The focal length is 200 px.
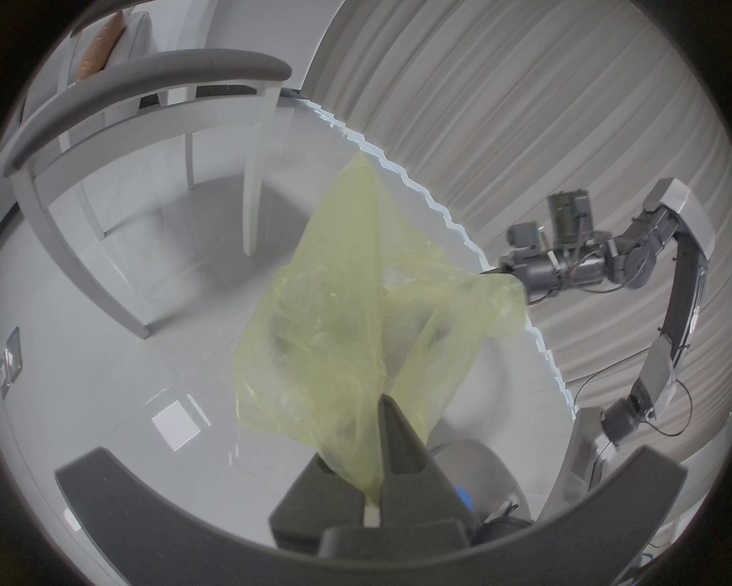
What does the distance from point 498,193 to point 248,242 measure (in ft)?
4.259

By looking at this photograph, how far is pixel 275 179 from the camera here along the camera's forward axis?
0.668 m

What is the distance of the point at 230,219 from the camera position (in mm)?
502

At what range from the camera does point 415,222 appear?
1.018 metres

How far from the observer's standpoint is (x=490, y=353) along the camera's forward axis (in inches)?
30.88

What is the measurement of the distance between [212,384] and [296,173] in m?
0.831

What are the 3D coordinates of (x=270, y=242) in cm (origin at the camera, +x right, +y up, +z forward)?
(-28.5, 15.2, 53.5)

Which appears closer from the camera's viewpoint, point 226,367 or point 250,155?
point 250,155

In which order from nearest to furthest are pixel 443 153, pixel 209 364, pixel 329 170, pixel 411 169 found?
1. pixel 209 364
2. pixel 329 170
3. pixel 443 153
4. pixel 411 169

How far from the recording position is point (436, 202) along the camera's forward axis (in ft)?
4.104

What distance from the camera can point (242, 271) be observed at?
1.493 feet

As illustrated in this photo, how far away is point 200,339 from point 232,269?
7.55 inches

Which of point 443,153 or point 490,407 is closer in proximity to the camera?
point 490,407

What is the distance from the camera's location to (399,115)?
1.065 m

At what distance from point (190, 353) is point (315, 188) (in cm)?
73.2

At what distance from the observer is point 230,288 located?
0.423 m

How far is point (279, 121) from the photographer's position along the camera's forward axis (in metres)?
0.956

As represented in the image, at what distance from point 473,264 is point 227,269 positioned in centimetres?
121.5

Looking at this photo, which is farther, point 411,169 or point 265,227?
point 411,169

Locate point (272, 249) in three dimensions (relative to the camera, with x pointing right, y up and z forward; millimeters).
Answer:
(-274, 127, 527)

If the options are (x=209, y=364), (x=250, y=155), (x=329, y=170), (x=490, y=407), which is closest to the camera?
(x=250, y=155)

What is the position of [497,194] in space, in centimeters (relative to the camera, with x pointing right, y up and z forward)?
(78.0, 59.7, 98.4)

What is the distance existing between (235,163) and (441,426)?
1206 millimetres
